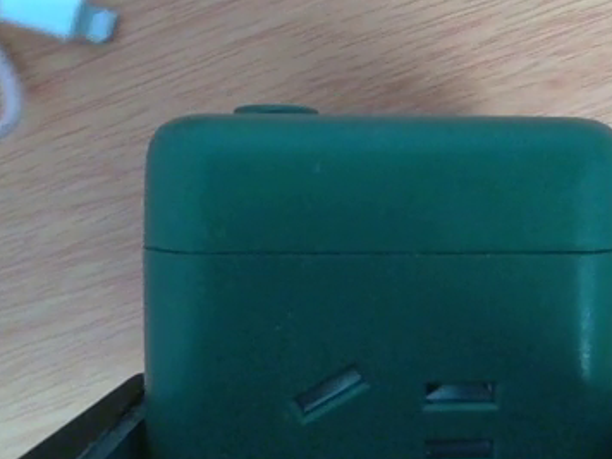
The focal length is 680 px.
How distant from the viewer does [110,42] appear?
0.459 ft

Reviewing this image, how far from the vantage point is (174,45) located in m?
0.138

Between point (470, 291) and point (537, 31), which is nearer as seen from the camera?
point (470, 291)

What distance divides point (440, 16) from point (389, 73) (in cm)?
1.5

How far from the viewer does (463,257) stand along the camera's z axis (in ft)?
0.241

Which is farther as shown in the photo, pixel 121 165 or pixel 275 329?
pixel 121 165

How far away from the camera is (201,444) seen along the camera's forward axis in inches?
3.05

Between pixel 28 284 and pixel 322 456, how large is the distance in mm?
97

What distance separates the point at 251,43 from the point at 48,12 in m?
0.040

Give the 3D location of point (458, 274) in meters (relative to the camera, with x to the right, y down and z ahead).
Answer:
(0.017, 0.005, 0.074)

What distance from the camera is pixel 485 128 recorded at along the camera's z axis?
0.074 meters

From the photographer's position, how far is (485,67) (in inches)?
5.13

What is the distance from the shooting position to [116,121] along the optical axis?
0.142 metres

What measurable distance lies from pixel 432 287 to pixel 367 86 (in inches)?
2.75

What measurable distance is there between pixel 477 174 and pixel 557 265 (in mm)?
14

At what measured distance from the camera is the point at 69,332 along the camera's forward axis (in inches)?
5.95

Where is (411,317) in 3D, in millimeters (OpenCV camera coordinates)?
(12, 10, 74)

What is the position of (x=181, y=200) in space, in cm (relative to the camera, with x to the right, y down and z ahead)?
(-1.4, -0.3, 7.6)

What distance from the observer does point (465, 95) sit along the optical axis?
0.132 metres

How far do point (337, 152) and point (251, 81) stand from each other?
2.68 inches

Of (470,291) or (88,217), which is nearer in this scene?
(470,291)
